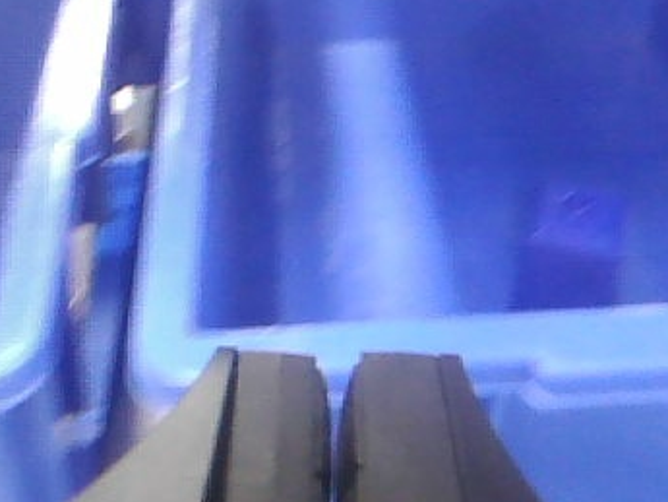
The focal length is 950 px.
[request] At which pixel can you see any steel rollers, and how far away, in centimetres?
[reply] The camera can't see the steel rollers from here.
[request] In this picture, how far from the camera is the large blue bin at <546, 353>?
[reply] 28.3 centimeters.
